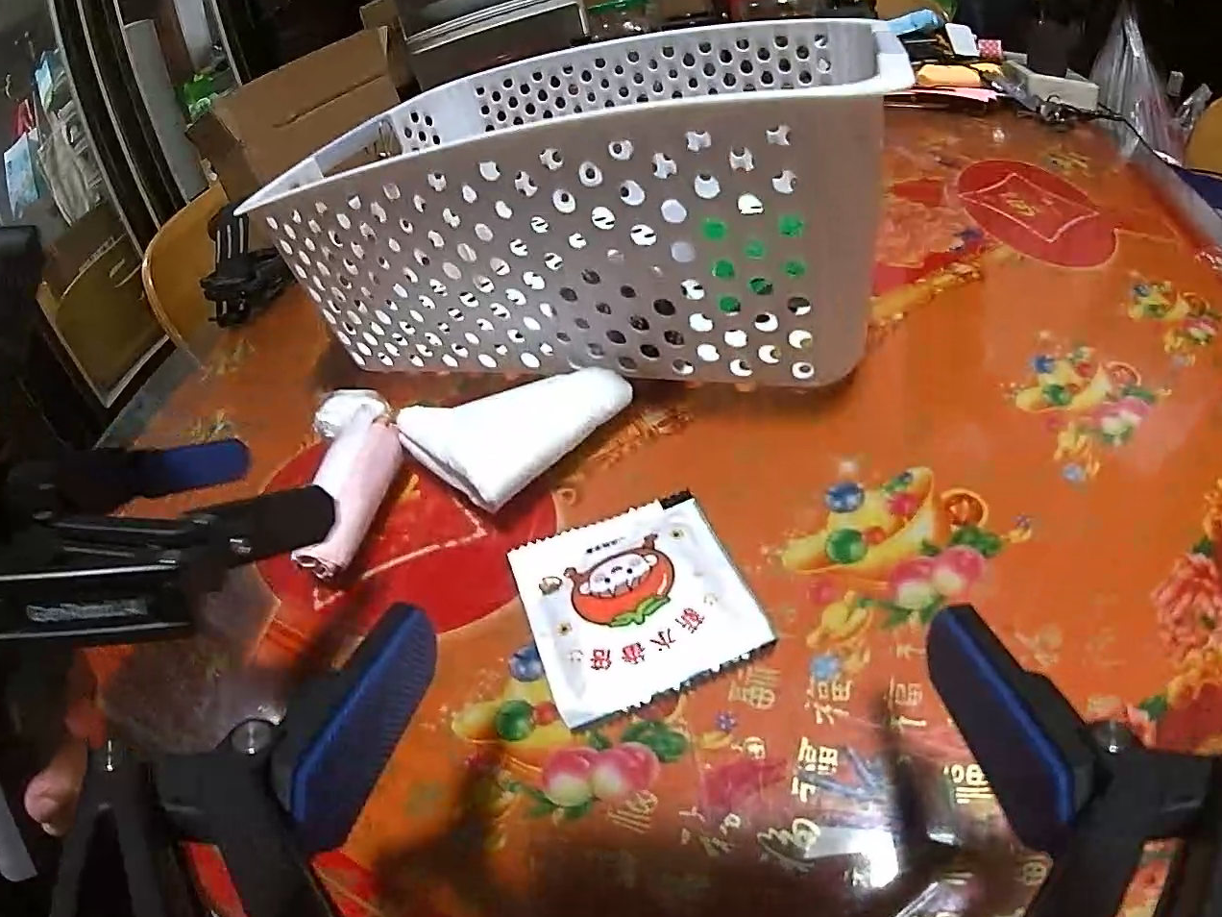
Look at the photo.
check: width of the snack packet < 3 centimetres? Format: JSON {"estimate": false}
Which sits in front relative to the camera, the white cloth seen at <487, 446> or the snack packet? Format: JSON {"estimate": "snack packet"}
Say which is nearer to the lens: the pink roll seen at <359, 467> or the white perforated basket. Format: JSON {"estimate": "white perforated basket"}
